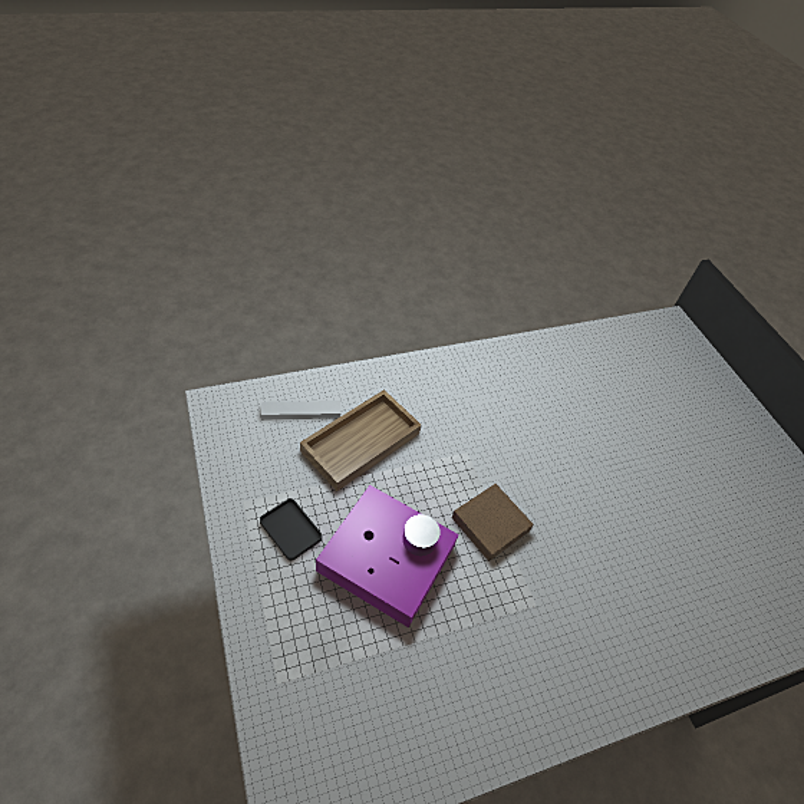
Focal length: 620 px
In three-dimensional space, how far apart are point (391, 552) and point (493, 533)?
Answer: 0.17 meters
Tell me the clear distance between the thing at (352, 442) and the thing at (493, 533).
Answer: 0.16 meters
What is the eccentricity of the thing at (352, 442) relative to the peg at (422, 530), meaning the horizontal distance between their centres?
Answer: 0.23 meters
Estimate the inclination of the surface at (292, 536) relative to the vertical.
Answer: 90°
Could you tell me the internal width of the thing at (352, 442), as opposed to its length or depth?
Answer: 0.09 meters
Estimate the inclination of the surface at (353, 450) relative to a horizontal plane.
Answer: 0°
